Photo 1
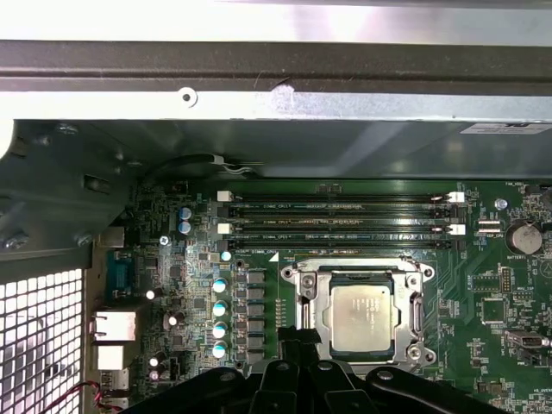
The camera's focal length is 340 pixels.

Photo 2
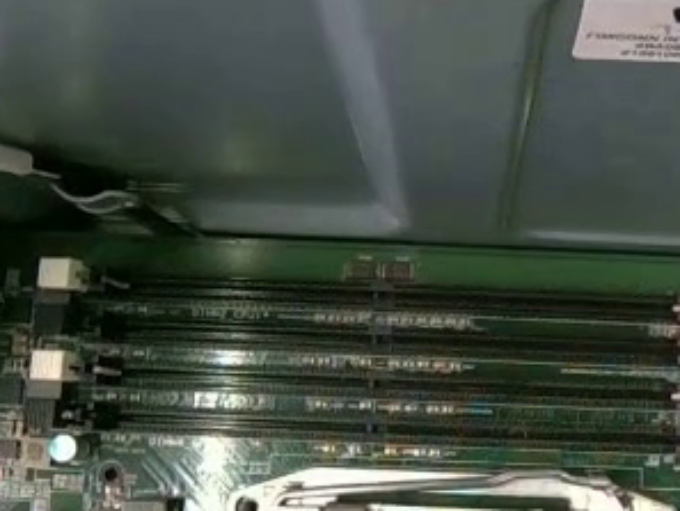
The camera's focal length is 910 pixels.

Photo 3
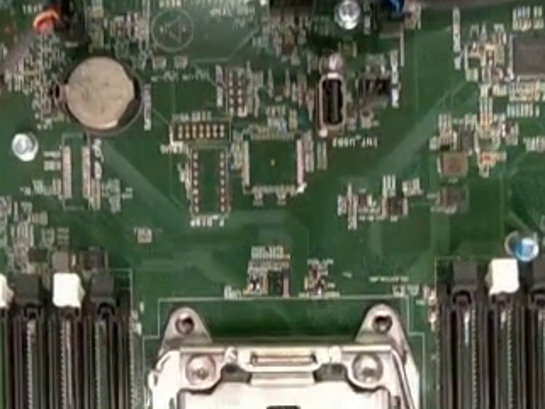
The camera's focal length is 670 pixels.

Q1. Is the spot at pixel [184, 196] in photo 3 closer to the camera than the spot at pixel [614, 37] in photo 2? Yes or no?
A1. No.

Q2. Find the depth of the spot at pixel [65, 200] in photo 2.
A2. 21.2cm.

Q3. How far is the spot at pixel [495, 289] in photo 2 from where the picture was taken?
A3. 20.9cm.

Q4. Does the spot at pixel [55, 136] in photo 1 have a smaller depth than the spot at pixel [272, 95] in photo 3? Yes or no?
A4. Yes.

